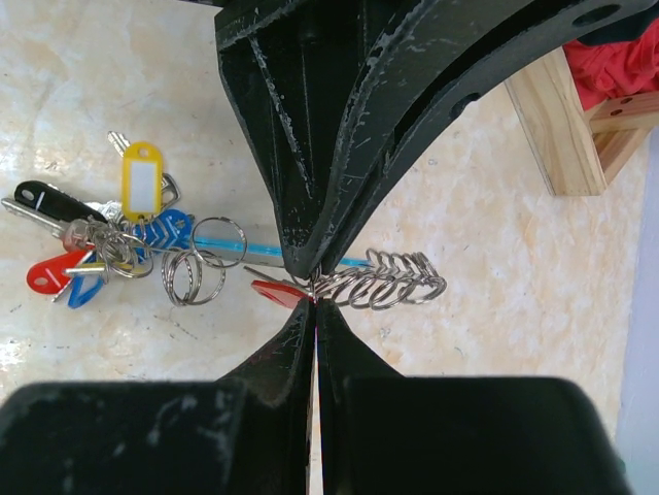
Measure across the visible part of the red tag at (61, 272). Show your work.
Actual span: about 1.5 cm
Opposite edges: (48, 260), (69, 279)
Span in pixels = sqrt((69 - 48)^2 + (279 - 260)^2) = 28 px
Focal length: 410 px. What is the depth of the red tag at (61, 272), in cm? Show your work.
Depth = focal length * actual span / span in pixels = 410 * 1.5 / 28 = 22.0 cm
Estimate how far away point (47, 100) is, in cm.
21.6
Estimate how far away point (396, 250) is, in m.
0.34
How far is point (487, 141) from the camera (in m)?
0.38
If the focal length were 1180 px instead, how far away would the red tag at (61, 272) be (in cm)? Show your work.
Depth = focal length * actual span / span in pixels = 1180 * 1.5 / 28 = 63.2 cm
